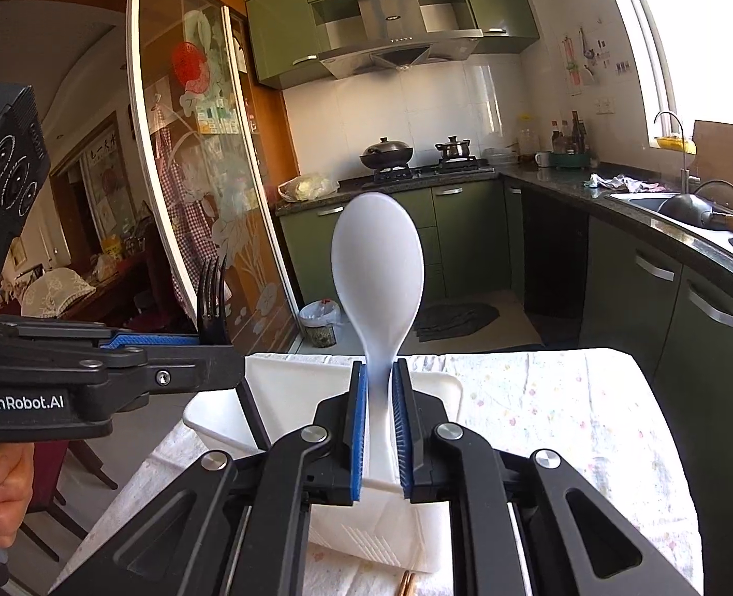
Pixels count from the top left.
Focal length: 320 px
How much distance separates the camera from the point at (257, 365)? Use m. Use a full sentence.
The point at (257, 365) appears at a camera distance of 0.187 m.
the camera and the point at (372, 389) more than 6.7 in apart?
No.
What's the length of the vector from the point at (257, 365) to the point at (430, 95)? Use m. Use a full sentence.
The distance separating the point at (257, 365) and the point at (430, 95) is roughly 2.202 m.
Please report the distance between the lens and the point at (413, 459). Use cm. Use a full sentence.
The z-distance from the camera to the point at (413, 459) is 7.1 cm.
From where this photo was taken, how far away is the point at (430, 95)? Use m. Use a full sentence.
The z-distance from the camera to the point at (430, 95) is 1.807 m.
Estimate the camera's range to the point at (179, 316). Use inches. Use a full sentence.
From the lens, the point at (179, 316) is about 61.0 in away.
